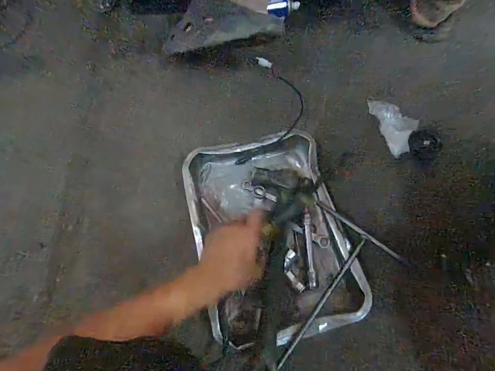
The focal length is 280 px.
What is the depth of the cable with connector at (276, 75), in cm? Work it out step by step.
Edge pixels: (259, 56), (241, 163)
Actual size ≈ 22.4 cm
Apparent size = √((259 − 241)² + (163 − 56)²) = 109 px
Depth = focal length × actual size ÷ apparent size = 280 × 22.4 ÷ 109 = 57.5 cm
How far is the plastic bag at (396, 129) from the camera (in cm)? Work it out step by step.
Edge pixels: (368, 100), (399, 156)
Actual size ≈ 13.5 cm
Apparent size = √((399 − 368)² + (156 − 100)²) = 64 px
Depth = focal length × actual size ÷ apparent size = 280 × 13.5 ÷ 64 = 59.1 cm
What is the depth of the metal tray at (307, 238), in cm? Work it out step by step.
Edge pixels: (269, 134), (308, 338)
Actual size ≈ 36.8 cm
Apparent size = √((308 − 269)² + (338 − 134)²) = 208 px
Depth = focal length × actual size ÷ apparent size = 280 × 36.8 ÷ 208 = 49.5 cm
